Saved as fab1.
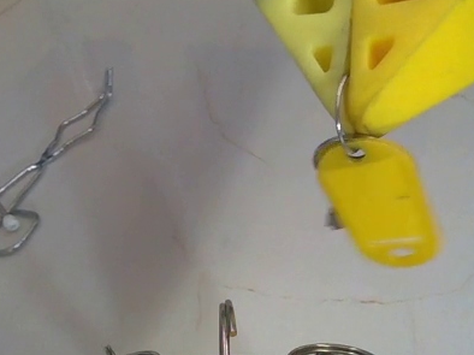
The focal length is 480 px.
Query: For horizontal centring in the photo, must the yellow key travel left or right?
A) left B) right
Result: A
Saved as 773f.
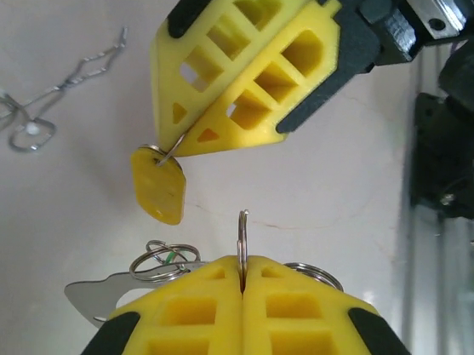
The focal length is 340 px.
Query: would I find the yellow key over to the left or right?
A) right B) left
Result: B
